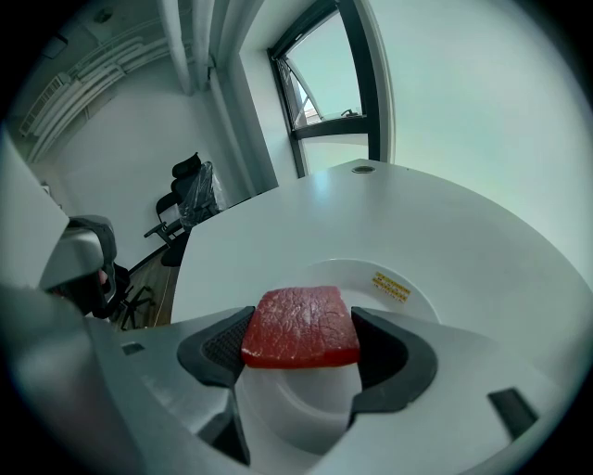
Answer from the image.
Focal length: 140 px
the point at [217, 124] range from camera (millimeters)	1494
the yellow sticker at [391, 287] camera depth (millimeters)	109
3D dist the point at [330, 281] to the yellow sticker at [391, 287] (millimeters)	58
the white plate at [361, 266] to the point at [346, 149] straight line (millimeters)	975
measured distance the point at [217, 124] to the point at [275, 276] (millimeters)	2377
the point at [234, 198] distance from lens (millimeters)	2162
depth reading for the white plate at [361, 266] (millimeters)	129
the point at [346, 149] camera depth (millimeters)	830
